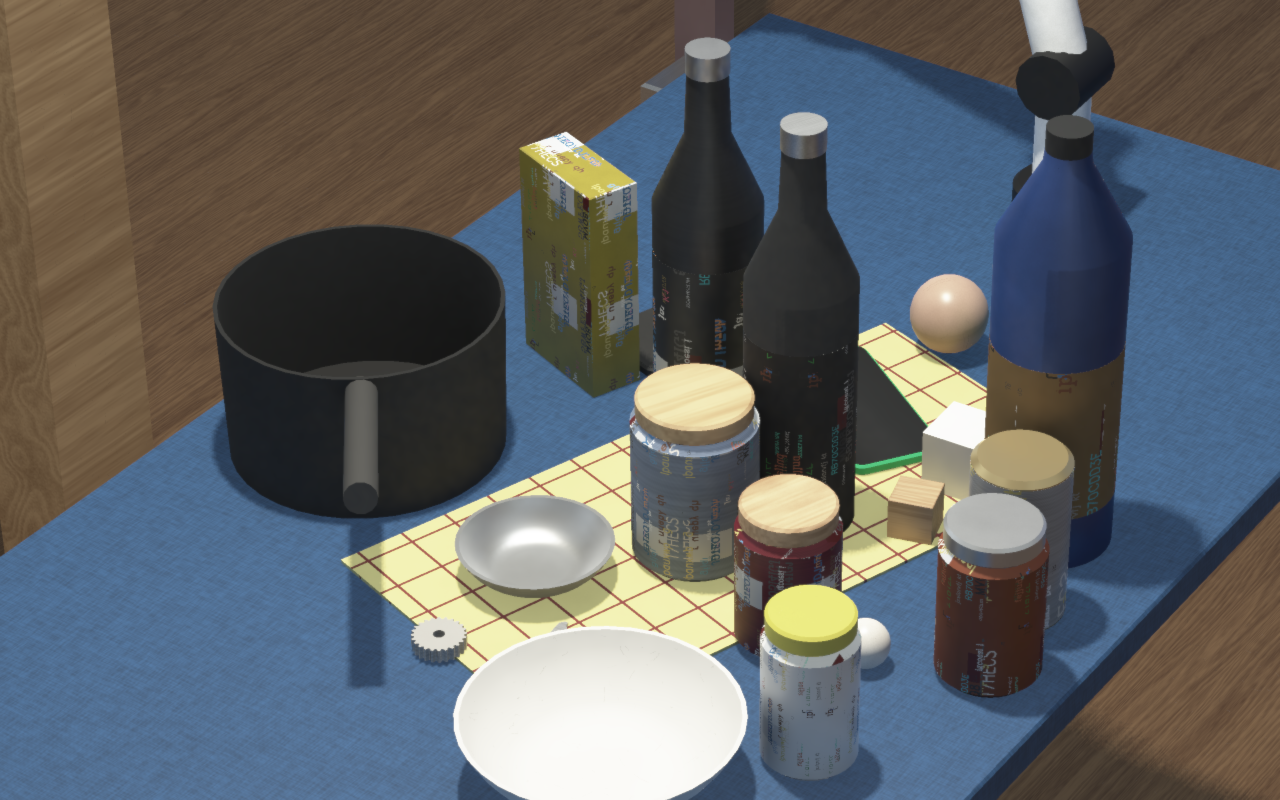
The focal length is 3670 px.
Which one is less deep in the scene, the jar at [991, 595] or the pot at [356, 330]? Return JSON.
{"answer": "jar"}
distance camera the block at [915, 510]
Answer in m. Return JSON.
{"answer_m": 2.44}
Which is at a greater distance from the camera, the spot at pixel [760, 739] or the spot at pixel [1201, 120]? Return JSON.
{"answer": "spot at pixel [1201, 120]"}
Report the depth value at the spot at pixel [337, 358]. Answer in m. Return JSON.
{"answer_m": 2.64}
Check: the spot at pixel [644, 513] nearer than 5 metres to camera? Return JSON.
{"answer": true}
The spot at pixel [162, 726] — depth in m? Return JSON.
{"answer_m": 2.30}
